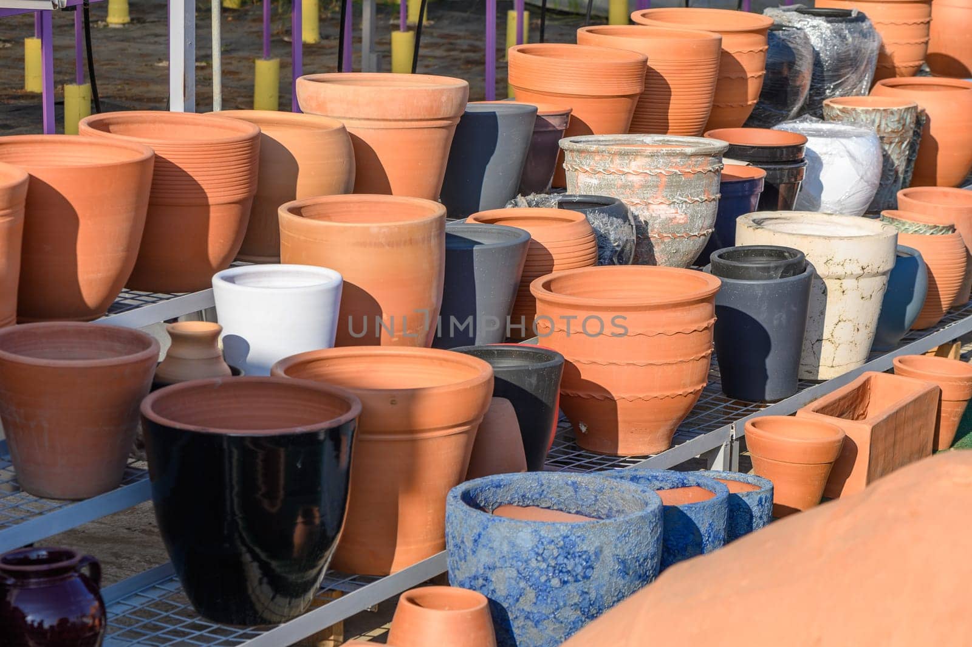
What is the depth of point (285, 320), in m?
4.23
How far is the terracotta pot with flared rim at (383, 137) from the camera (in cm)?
534.4
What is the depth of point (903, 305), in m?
6.83
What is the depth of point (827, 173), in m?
7.67
